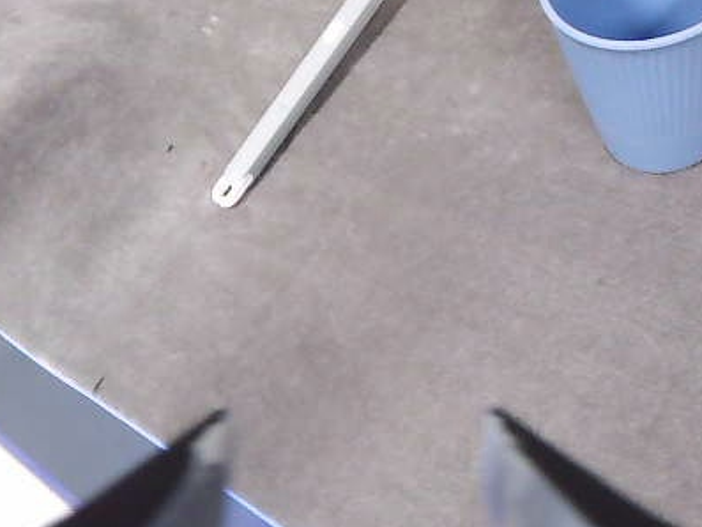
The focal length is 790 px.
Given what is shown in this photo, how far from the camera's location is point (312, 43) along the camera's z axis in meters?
0.505

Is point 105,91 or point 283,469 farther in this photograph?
point 105,91

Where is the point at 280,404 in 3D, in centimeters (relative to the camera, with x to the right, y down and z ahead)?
(-3.6, 7.1, 40.1)

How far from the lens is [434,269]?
400mm

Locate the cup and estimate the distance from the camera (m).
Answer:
(660, 22), 0.369 m

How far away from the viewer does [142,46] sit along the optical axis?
0.570 meters

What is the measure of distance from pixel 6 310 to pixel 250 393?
0.195m

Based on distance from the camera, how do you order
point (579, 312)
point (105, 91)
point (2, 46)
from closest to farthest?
point (579, 312)
point (105, 91)
point (2, 46)

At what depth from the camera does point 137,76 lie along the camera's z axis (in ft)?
1.830

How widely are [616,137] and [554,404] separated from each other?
0.123 meters

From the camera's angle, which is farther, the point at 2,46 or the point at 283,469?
the point at 2,46

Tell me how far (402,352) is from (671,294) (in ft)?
0.410

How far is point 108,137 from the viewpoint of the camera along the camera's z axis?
1.775 feet

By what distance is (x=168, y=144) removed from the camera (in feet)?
1.692

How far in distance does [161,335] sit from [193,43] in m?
0.216

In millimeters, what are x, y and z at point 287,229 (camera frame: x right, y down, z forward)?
(-36, -19, 448)

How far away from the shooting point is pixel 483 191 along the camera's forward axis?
0.409 meters

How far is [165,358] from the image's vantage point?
0.442 m
